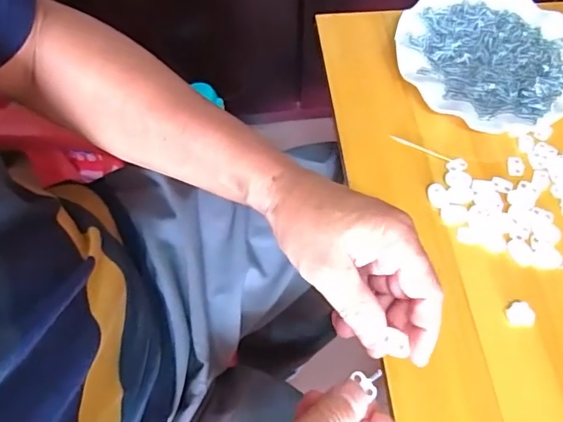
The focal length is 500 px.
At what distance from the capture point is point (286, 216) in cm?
30.9

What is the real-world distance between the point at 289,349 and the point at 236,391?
0.606 feet

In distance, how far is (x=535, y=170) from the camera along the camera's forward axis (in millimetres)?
432

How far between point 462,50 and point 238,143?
0.28 meters

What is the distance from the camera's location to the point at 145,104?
345mm

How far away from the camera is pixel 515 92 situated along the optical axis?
0.45 metres

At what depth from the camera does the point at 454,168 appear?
1.411 ft

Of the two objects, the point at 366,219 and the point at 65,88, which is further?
the point at 65,88

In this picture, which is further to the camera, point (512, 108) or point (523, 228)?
point (512, 108)

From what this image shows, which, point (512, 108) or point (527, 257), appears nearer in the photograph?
point (527, 257)

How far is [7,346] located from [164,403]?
0.18 metres

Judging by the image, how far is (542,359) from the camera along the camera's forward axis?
14.19 inches

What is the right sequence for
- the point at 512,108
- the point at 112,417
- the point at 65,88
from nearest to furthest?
the point at 112,417
the point at 65,88
the point at 512,108

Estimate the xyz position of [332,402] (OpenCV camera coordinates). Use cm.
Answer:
(3.0, 11.2, 28.9)

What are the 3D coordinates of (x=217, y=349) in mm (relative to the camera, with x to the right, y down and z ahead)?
(-60, 132, 477)

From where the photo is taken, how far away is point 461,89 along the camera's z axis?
1.511ft

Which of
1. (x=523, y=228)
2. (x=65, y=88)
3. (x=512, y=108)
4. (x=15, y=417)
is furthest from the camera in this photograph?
(x=512, y=108)

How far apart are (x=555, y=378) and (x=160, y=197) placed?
37.1 cm

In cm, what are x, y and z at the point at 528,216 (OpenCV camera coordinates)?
(21.0, 0.4, 41.0)

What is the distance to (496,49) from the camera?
0.48m

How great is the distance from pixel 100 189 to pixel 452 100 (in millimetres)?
355

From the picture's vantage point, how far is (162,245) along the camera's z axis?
462mm

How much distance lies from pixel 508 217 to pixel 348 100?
0.18 meters
